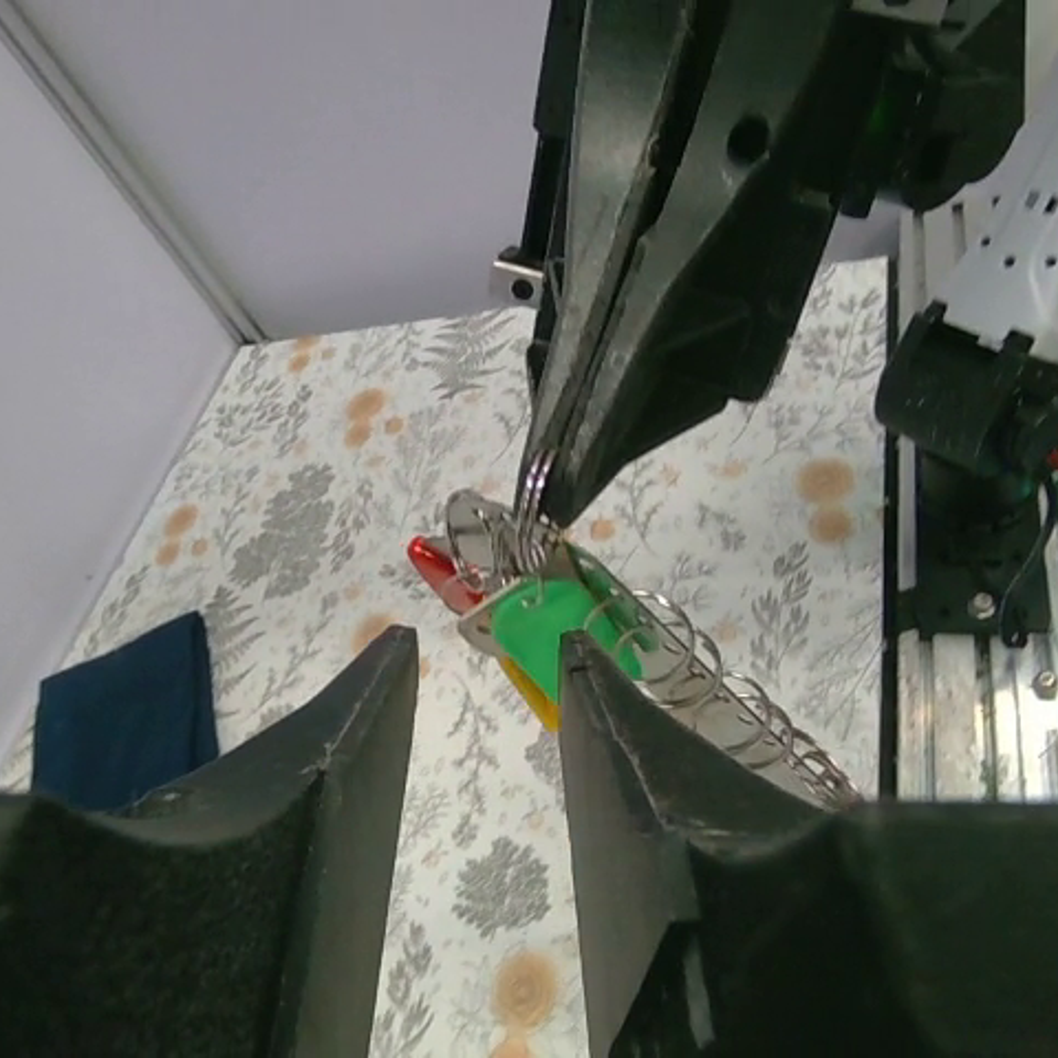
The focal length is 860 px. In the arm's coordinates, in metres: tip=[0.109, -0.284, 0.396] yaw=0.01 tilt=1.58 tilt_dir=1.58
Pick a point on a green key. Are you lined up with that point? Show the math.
Green key: pixel (538, 611)
Spot straight below the gripper: (749, 1044)
Offset right in the image: about 0.008 m (as if seen from straight overhead; perspective puts the point's pixel left of the landing spot)
Offset up in the image: about 0.014 m
Image right, in the arm's axes = (cos(yaw), sin(yaw)) = (cos(0.01), sin(0.01)) = (1.000, 0.010)
Image up, in the arm's axes = (-sin(yaw), cos(yaw)) = (-0.010, 1.000)
Move = offset right * image right + offset up * image up = 0.008 * (1.000, 0.010) + 0.014 * (-0.010, 1.000) = (0.008, 0.014) m
New position = tip + move = (0.109, -0.284) + (0.008, 0.014) = (0.117, -0.270) m
Length of the move = sqrt(0.008^2 + 0.014^2) = 0.016 m
Lined up (within 0.02 m)? 0.016 < 0.02, so yes
